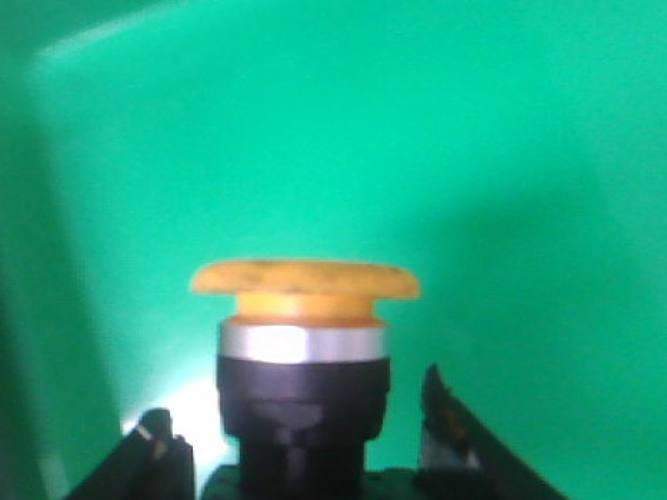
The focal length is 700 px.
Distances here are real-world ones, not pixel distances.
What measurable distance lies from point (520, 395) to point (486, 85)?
0.101 metres

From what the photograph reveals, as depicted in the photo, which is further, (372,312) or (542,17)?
(542,17)

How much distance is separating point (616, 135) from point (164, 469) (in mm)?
194

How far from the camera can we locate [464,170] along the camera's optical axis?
0.234 meters

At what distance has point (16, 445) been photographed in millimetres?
177

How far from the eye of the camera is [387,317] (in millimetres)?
228

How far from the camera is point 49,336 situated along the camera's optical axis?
20.2cm

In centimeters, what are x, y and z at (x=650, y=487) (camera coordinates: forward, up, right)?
(21.8, -7.2, 9.5)

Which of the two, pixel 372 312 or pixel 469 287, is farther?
pixel 469 287

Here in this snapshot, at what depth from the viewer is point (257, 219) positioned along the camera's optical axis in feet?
0.771

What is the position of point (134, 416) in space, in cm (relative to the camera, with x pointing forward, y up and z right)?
(22.1, -5.3, -6.4)

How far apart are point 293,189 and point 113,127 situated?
6.6 cm

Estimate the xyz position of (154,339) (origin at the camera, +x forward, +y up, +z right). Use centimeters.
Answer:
(23.0, -3.0, -5.9)

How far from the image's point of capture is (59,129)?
0.239 meters

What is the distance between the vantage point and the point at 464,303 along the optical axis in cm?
22.8

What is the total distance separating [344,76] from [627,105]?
0.091 meters

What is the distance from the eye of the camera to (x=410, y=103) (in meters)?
0.238

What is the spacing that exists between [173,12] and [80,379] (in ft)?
0.418

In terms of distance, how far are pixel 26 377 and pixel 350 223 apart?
11.0 cm

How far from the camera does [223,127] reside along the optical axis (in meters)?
0.239

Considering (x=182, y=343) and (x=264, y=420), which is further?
(x=182, y=343)
